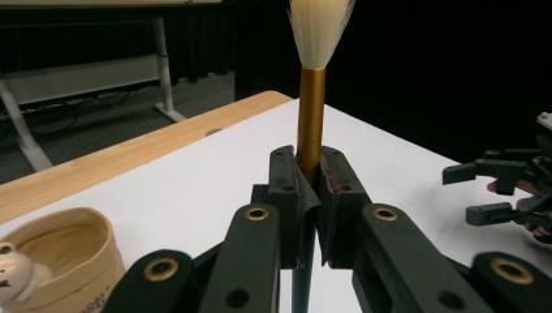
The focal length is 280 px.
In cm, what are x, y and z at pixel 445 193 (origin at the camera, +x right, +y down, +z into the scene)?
(26.3, 5.7, 43.6)

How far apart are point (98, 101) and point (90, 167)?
1.769 metres

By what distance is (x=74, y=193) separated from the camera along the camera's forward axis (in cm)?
37.3

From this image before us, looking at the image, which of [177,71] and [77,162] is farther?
[177,71]

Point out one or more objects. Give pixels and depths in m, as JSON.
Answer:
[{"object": "ceramic cup", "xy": [61, 261], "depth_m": 0.240}, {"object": "brush bristles", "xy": [322, 29], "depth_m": 0.082}]

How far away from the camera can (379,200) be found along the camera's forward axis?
40.8 cm

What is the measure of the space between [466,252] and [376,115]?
0.670 meters

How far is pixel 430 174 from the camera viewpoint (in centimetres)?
47.3

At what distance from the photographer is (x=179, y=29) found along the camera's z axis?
2.029 metres

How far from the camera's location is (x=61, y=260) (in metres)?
0.240

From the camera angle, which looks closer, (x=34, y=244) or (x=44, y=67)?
(x=34, y=244)

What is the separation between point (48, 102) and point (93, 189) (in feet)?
5.902

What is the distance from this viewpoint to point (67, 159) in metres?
1.384

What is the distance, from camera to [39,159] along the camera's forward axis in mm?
1292

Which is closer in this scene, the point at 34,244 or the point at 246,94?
the point at 34,244

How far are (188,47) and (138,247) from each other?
2.148 meters

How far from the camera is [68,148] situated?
1451 millimetres

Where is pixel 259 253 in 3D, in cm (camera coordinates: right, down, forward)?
(-0.3, 2.0, 5.8)
